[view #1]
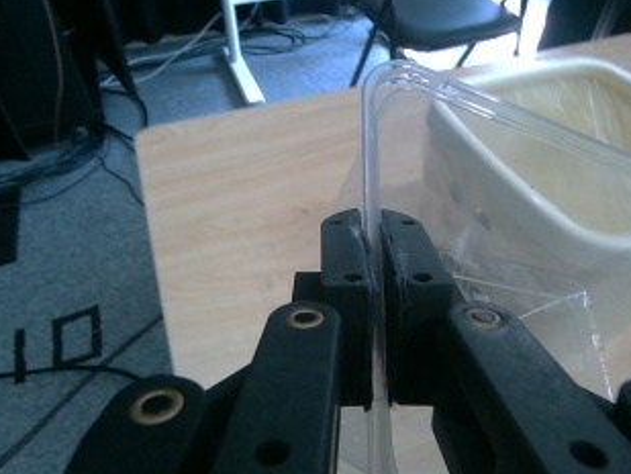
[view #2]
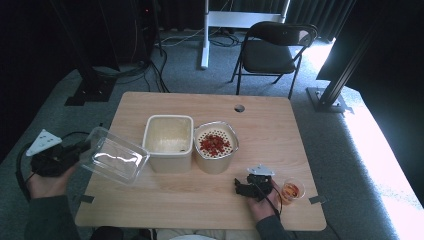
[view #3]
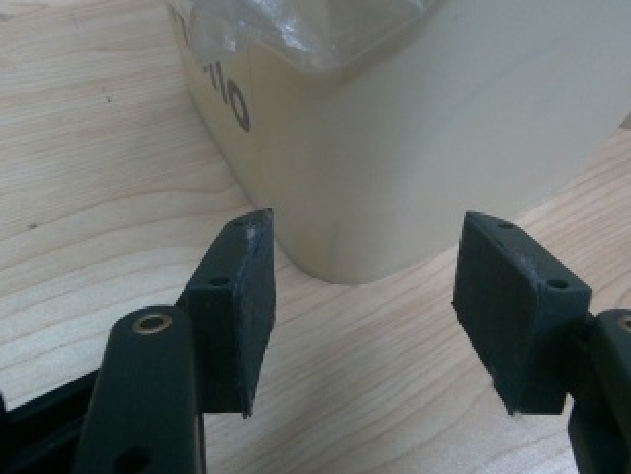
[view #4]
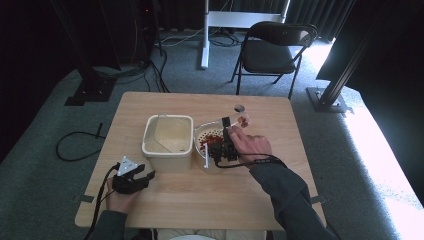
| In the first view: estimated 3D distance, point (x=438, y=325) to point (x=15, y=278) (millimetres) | 1347 |
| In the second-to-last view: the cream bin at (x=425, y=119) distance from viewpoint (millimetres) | 90 |
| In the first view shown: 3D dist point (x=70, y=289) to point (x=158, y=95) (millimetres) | 962 |
